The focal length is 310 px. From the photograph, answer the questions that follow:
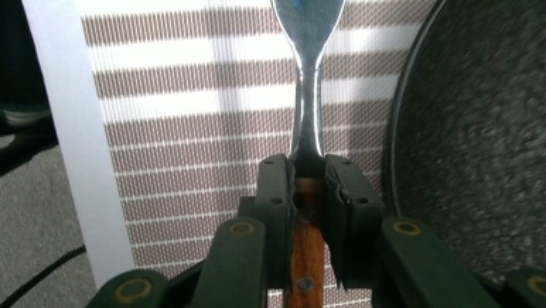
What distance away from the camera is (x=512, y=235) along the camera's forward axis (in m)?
0.164

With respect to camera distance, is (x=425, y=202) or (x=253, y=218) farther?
(x=425, y=202)

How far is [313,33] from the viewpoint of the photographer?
0.091 metres

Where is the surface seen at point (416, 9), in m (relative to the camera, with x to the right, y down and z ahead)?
(0.068, -0.069, 0.144)

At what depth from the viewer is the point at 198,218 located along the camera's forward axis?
0.160 metres

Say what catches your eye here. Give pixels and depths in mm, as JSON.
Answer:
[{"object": "striped placemat", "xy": [191, 132], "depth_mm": 148}]

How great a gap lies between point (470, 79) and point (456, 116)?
18 mm

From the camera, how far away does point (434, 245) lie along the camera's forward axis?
0.062 m

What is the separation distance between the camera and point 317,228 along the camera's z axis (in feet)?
0.295

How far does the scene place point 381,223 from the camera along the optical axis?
72 millimetres

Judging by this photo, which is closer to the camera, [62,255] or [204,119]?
[204,119]

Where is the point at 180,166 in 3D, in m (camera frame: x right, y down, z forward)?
(-0.046, 0.006, 0.152)

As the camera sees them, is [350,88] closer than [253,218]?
No

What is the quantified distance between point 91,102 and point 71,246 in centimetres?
83.4

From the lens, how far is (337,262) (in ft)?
0.255

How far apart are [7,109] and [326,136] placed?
0.245m

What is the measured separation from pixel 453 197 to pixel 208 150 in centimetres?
12.6

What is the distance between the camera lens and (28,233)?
0.778 m
